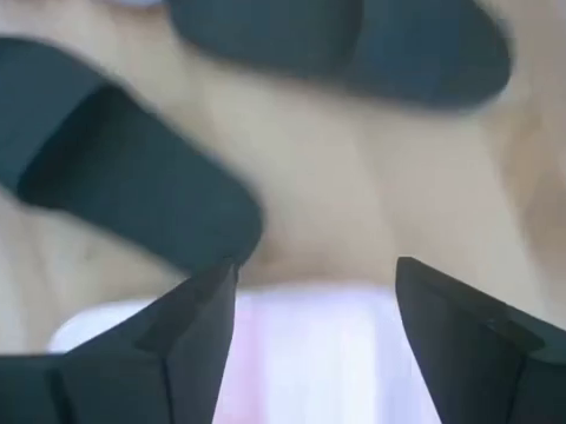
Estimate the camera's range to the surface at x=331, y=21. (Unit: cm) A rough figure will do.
26 cm.

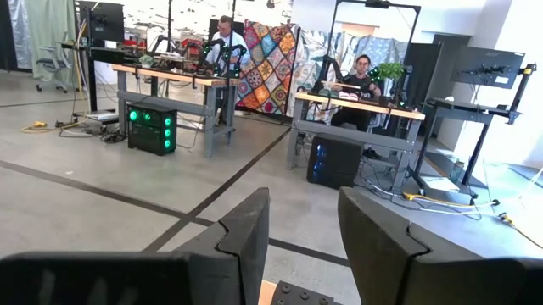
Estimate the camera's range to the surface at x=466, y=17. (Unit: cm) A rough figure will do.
330 cm.

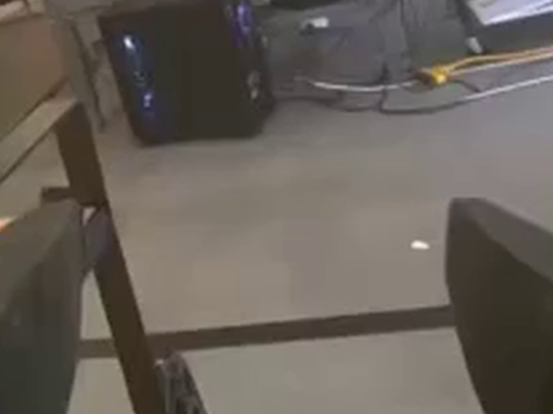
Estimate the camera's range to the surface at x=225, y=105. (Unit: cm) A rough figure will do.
298 cm.

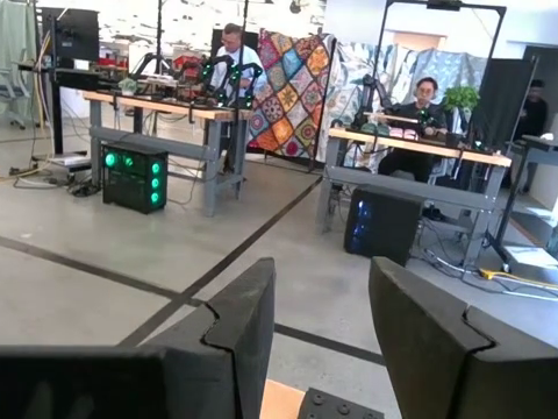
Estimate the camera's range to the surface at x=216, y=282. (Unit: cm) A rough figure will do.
221 cm.

